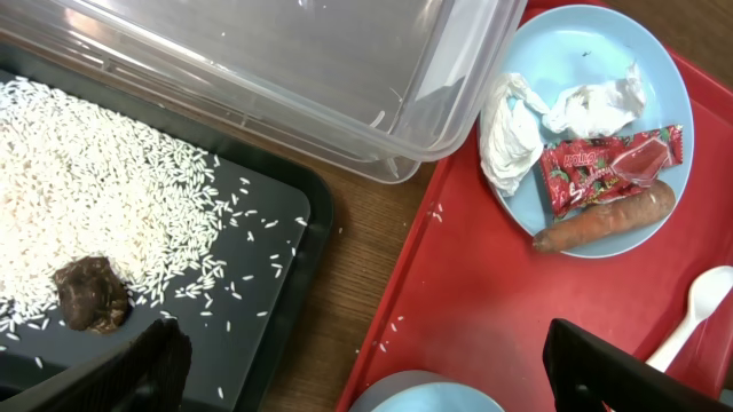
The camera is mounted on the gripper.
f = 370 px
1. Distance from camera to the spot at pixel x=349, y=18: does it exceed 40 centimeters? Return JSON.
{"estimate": false}
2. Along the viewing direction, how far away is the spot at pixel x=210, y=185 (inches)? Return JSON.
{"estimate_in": 9.1}
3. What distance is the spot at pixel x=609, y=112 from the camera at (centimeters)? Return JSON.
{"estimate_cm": 27.4}
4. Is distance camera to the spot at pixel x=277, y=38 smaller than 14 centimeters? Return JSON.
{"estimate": false}
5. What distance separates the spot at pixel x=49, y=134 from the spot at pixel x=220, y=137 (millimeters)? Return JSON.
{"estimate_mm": 98}
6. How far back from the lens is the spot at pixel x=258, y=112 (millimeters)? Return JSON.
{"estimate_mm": 229}
